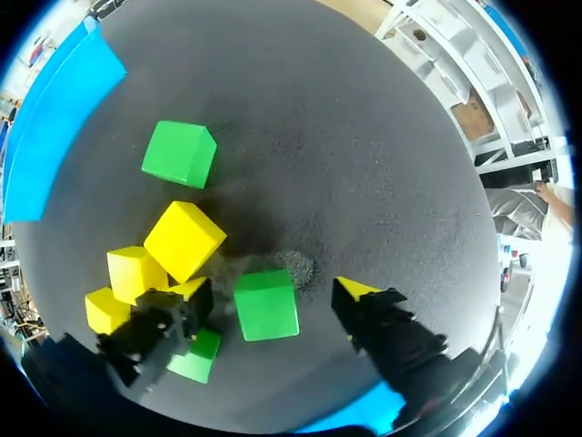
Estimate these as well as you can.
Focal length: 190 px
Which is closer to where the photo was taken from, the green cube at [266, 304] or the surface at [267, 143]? It looks like the green cube at [266, 304] is nearer.
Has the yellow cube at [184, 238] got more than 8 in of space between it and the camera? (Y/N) N.
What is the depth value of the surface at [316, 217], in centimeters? 10.9 cm, roughly.
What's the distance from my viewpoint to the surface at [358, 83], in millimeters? 113 mm, roughly.
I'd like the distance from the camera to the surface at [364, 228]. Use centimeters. About 11.1 cm from the camera.
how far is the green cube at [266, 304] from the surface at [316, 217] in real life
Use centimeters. Close to 5.6 cm.
